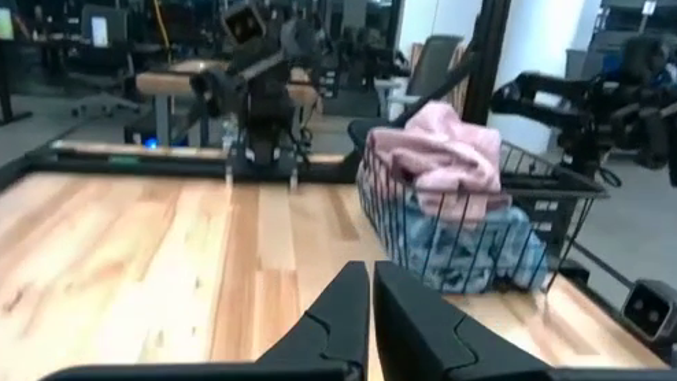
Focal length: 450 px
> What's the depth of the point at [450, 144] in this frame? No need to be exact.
45 centimetres.
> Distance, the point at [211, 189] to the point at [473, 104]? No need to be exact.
46 centimetres.
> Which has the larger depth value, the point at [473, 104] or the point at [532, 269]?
The point at [473, 104].
